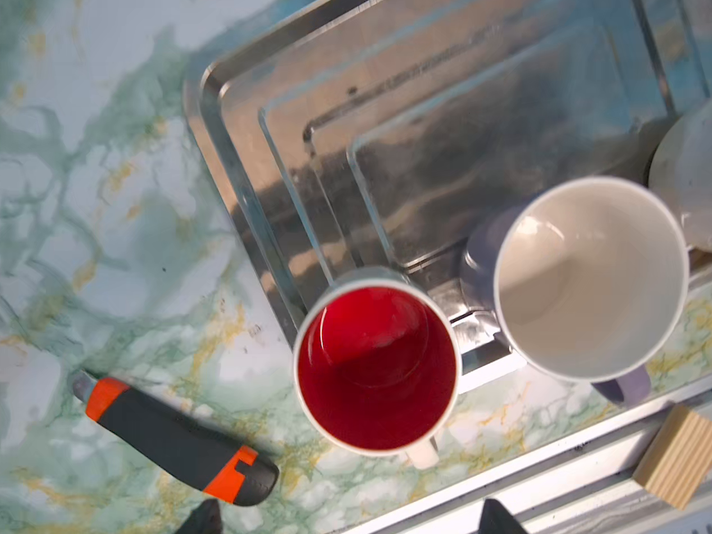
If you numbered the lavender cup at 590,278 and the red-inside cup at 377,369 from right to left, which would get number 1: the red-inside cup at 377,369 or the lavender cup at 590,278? The lavender cup
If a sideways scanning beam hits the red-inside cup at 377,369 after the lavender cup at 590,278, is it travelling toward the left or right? Left
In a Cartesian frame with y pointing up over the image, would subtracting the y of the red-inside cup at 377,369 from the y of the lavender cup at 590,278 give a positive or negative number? Positive
